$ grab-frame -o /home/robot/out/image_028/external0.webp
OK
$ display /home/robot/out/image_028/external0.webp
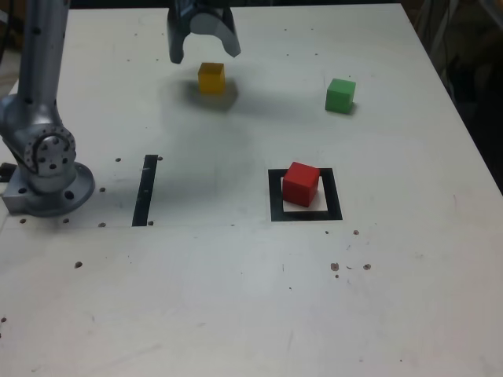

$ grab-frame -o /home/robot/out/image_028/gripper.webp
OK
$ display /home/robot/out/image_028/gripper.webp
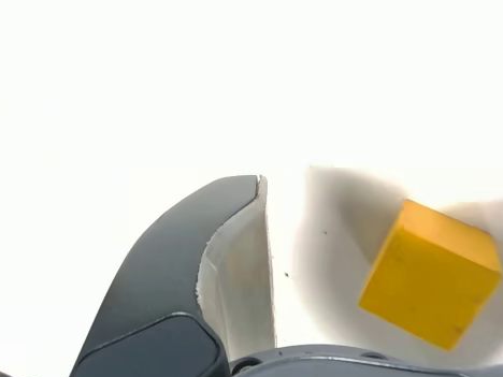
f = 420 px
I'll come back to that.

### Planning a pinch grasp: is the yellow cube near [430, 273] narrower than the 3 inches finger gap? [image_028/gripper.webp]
yes

